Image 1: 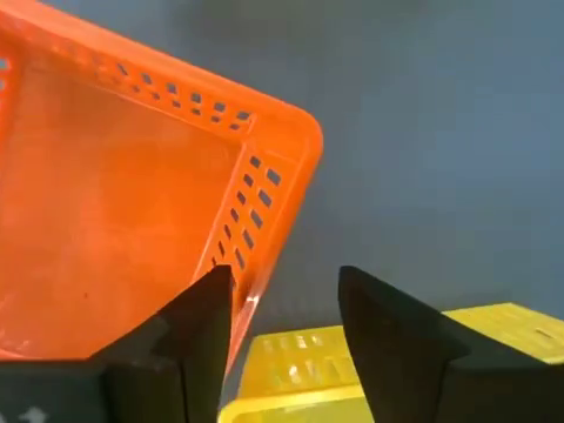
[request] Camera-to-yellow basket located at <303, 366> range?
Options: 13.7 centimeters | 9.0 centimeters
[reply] 13.7 centimeters
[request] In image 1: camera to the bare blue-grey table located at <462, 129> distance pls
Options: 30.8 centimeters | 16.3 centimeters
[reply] 16.3 centimeters
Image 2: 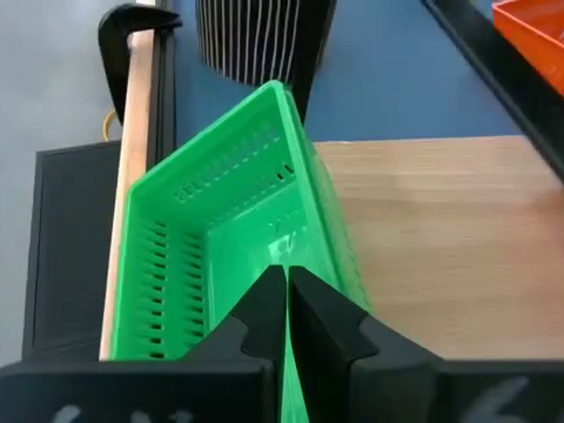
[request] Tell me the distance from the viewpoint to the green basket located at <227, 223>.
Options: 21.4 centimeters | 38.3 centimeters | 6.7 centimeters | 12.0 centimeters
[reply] 21.4 centimeters
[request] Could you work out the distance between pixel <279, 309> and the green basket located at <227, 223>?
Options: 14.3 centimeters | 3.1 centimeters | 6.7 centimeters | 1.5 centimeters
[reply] 14.3 centimeters
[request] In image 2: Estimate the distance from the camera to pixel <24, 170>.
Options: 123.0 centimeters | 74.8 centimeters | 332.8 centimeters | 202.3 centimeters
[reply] 123.0 centimeters
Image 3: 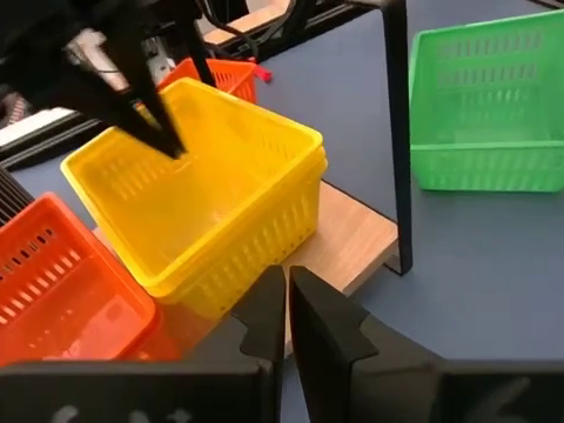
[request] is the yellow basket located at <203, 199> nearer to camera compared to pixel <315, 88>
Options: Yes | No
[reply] Yes
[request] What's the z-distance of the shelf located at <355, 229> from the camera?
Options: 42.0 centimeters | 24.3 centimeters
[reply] 24.3 centimeters
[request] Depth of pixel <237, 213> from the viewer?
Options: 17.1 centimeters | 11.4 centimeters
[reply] 17.1 centimeters
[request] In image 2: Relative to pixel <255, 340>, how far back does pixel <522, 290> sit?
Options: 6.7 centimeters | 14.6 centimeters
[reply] 14.6 centimeters
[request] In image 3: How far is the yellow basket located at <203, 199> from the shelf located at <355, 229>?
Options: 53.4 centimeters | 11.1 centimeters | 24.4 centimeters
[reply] 11.1 centimeters
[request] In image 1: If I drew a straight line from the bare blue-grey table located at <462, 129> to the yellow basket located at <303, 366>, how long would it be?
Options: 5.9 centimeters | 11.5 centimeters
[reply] 11.5 centimeters
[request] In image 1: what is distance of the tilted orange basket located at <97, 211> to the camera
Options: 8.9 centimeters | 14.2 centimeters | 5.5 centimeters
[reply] 14.2 centimeters
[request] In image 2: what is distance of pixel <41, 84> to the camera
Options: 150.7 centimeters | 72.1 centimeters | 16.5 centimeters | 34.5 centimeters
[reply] 150.7 centimeters
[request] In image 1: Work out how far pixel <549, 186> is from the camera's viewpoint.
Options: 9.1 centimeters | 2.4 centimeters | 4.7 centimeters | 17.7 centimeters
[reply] 17.7 centimeters
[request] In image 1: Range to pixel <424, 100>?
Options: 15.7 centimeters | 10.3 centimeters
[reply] 15.7 centimeters
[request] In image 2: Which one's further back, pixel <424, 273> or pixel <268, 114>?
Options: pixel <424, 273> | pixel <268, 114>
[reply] pixel <424, 273>
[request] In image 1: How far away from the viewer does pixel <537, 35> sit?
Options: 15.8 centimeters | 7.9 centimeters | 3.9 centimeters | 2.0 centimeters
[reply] 15.8 centimeters
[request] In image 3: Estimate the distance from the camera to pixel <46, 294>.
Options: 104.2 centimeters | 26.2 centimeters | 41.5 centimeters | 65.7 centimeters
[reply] 26.2 centimeters
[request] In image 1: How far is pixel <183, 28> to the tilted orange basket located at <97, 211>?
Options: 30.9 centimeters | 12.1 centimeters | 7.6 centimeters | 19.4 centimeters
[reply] 7.6 centimeters
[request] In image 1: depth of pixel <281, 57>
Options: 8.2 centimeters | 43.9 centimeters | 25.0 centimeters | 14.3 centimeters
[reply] 14.3 centimeters
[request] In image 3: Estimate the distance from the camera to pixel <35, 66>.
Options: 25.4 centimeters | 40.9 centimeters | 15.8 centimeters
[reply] 15.8 centimeters
